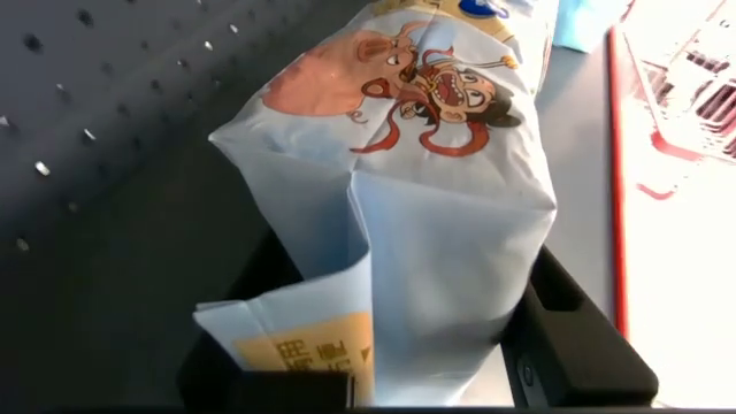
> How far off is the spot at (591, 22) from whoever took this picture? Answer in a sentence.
Seen from the camera, the spot at (591, 22) lies at a depth of 37.6 centimeters.
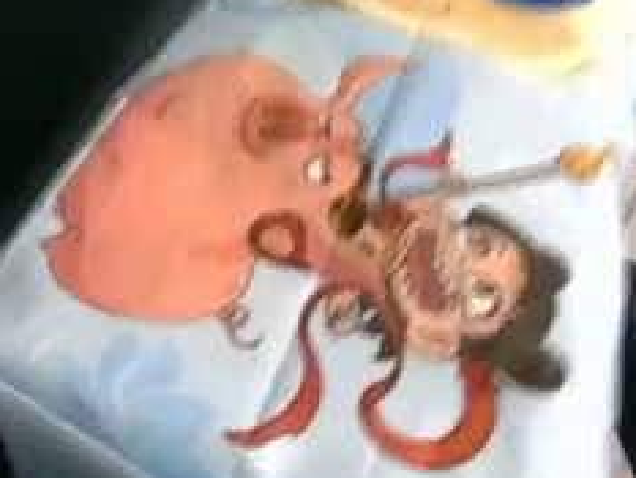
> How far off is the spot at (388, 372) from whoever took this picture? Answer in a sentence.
Seen from the camera, the spot at (388, 372) lies at a depth of 9.8 centimeters.
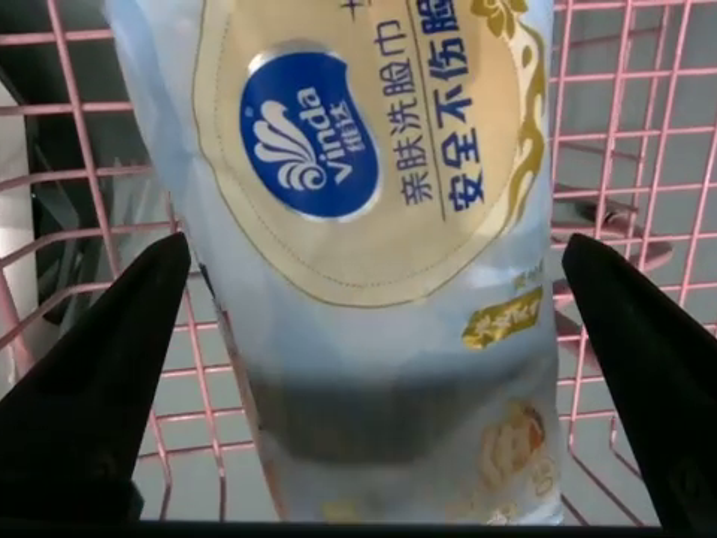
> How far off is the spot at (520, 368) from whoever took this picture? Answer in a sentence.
Seen from the camera, the spot at (520, 368) lies at a depth of 9.8 centimeters.
